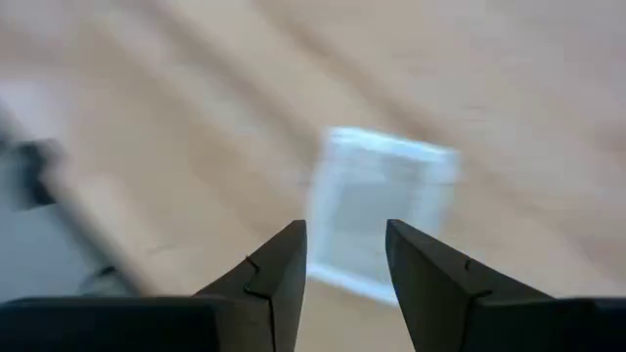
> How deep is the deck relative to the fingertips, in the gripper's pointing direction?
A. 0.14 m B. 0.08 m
B. 0.08 m
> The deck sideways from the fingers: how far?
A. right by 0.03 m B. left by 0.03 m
A. right by 0.03 m
